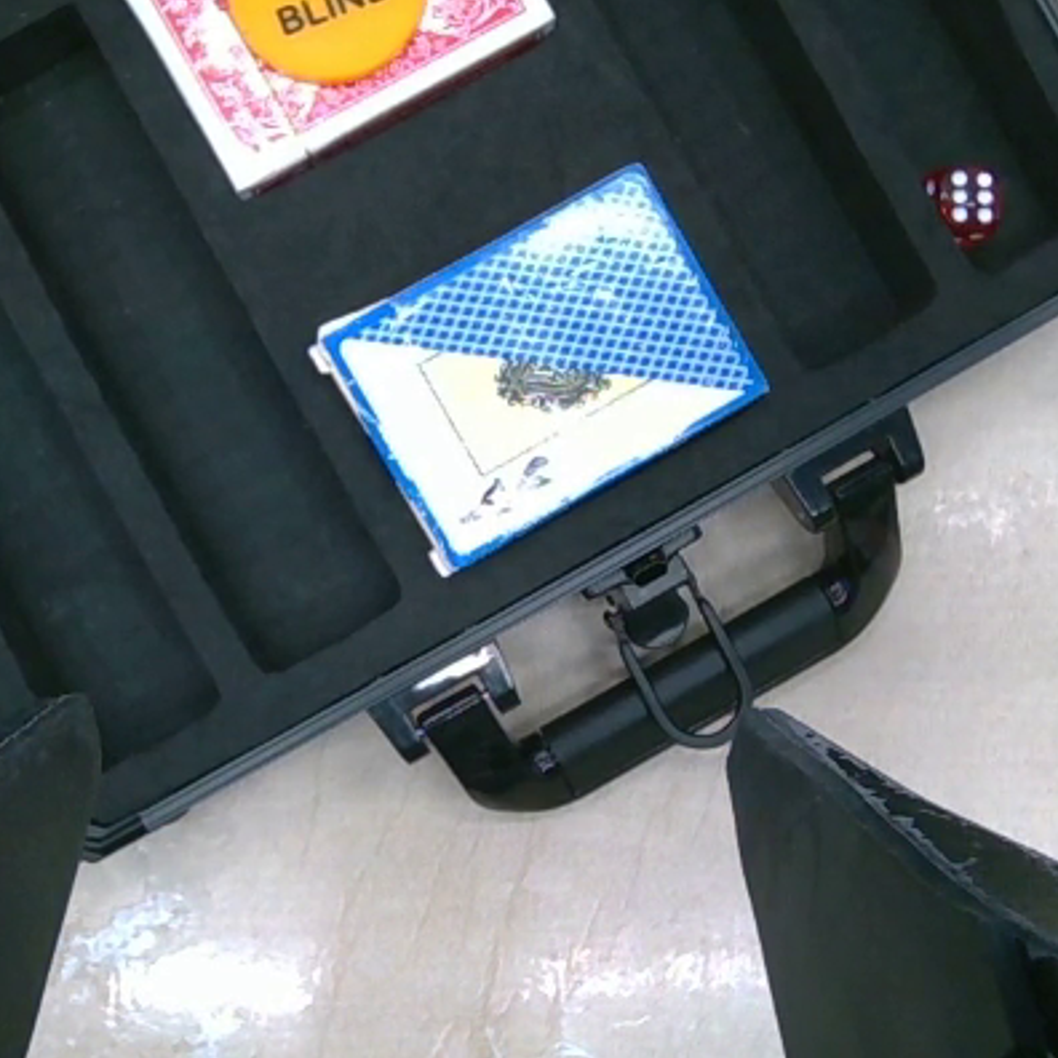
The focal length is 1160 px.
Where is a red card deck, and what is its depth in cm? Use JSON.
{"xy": [199, 54], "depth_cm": 28.5}
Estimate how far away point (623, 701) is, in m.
0.32
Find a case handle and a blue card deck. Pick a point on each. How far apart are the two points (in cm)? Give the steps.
Case handle: at (685, 690), depth: about 31.9 cm
Blue card deck: at (541, 367), depth: about 28.1 cm
Gap across the image: about 9.4 cm
Depth gap = 31.9 - 28.1 = 3.8 cm
Total distance = sqrt(gap across the image^2 + depth gap^2) = sqrt(9.4^2 + 3.8^2) = 10.1 cm
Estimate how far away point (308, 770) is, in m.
0.34
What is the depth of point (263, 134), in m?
0.28
